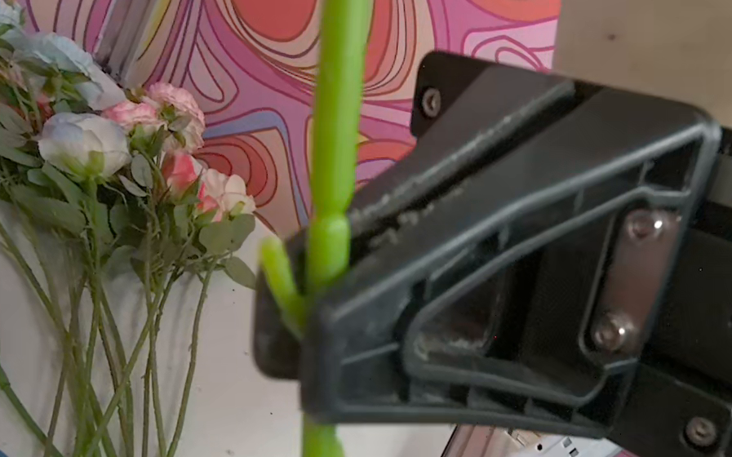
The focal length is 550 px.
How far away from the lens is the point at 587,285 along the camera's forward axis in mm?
99

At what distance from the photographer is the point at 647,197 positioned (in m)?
0.088

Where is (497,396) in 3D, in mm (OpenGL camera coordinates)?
(23, -27, -90)

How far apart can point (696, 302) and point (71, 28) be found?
939mm

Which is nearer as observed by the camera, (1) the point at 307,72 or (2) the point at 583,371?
(2) the point at 583,371

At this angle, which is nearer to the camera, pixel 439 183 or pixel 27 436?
pixel 439 183

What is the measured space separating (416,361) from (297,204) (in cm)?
82.4

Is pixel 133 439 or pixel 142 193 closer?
pixel 133 439

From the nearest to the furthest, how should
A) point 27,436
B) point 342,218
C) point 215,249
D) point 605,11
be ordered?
point 342,218, point 605,11, point 27,436, point 215,249

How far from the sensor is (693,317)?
0.344 ft

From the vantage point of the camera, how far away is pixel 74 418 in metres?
0.487

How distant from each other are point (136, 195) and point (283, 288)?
633 millimetres

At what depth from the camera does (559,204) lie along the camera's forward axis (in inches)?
3.18

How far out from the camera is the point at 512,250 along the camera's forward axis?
0.077 meters

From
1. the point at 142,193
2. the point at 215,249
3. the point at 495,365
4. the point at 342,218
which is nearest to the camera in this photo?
the point at 342,218

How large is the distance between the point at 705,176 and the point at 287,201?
81.7 cm

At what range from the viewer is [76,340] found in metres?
0.540

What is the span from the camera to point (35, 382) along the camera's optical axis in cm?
49.4

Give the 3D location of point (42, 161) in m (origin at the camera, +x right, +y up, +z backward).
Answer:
(-0.308, 0.054, -0.631)

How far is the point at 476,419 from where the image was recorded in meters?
0.085

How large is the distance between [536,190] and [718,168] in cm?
5.6

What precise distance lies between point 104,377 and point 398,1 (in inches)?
21.00

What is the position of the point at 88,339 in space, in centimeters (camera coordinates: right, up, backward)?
(-24.4, -10.0, -54.9)
